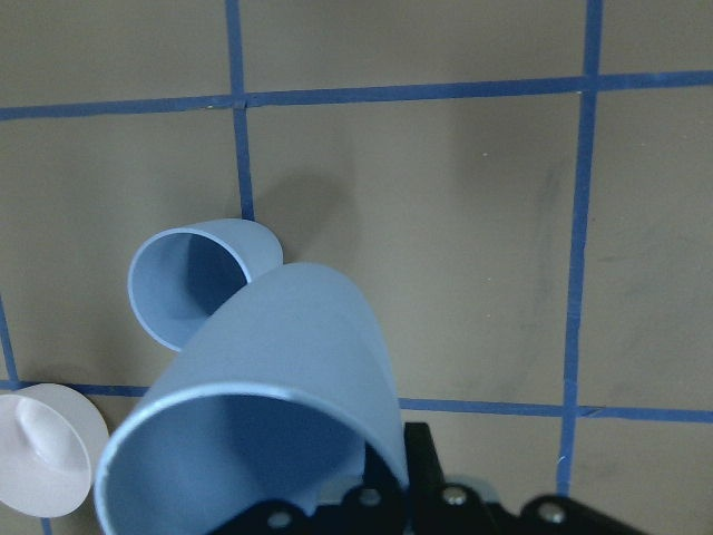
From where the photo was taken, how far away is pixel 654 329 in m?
0.367

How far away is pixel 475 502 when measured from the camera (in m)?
0.111

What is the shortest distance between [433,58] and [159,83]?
0.653 feet

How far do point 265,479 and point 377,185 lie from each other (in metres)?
0.239

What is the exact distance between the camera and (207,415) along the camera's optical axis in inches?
7.00

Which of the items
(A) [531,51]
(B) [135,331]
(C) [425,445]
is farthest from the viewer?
(B) [135,331]

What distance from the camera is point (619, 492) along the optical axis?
40.2 cm

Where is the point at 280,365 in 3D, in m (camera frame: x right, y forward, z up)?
(-0.019, 0.123, -0.023)

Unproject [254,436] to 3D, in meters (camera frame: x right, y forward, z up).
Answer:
(-0.038, 0.189, -0.062)

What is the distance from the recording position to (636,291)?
36.2cm

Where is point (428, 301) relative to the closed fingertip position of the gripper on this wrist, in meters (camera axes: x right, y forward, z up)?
(0.040, 0.228, 0.032)

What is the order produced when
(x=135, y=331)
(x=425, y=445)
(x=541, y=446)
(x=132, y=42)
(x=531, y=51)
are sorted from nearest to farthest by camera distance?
(x=425, y=445) < (x=531, y=51) < (x=132, y=42) < (x=541, y=446) < (x=135, y=331)

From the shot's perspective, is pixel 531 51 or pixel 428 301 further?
pixel 428 301

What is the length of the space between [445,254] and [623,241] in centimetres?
12.1

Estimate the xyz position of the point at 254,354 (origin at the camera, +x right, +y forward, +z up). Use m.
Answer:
(-0.025, 0.126, -0.021)

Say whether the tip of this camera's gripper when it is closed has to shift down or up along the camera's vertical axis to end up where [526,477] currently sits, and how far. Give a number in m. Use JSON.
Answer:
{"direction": "down", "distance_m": 0.109}

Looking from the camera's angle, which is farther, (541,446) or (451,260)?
(541,446)

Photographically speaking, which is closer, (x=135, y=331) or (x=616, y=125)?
(x=616, y=125)

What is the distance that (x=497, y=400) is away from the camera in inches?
15.72

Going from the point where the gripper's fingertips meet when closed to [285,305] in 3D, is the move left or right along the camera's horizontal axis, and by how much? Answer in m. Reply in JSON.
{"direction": "left", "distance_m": 0.034}

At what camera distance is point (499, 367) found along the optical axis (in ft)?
1.287

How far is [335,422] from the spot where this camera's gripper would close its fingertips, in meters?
0.035

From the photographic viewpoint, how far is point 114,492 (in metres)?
0.129

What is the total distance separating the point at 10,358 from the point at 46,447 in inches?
3.56

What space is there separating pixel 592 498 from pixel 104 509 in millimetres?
394

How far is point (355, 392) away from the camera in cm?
12.8

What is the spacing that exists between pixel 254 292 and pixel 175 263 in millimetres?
199
